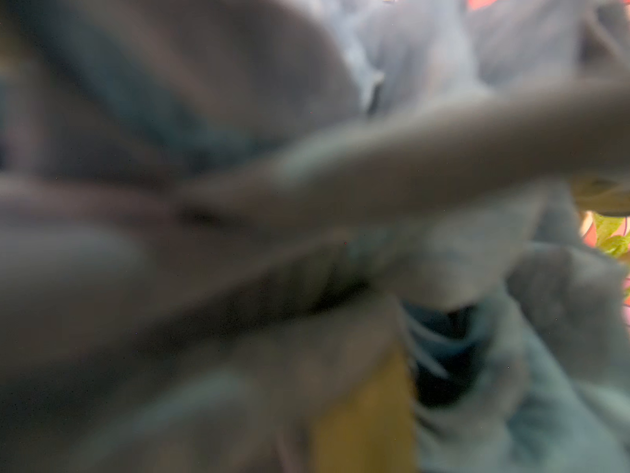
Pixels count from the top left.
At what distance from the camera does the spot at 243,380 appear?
It's about 5.8 centimeters away.
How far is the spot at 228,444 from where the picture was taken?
Depth: 5.5 centimeters.
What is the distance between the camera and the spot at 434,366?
Looks like 7.2 centimeters.
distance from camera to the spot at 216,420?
5.5 centimeters or so.
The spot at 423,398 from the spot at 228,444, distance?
~5.4 centimeters
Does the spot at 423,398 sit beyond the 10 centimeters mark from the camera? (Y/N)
N.
